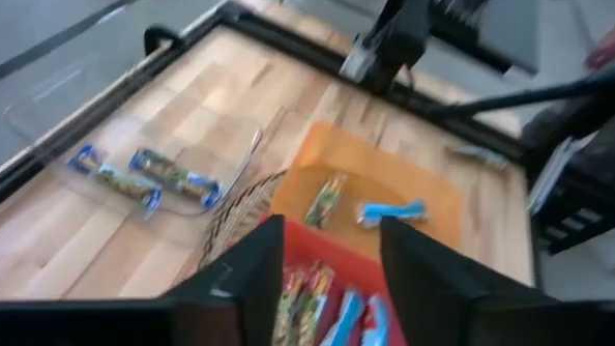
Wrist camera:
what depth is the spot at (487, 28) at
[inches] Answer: 35.7in from the camera.
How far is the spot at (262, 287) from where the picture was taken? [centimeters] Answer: About 7.3cm.
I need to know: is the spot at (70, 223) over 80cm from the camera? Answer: no
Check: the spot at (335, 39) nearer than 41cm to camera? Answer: no
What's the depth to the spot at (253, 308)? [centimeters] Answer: Around 6.6cm.
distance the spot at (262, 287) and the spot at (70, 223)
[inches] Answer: That's roughly 17.1in.
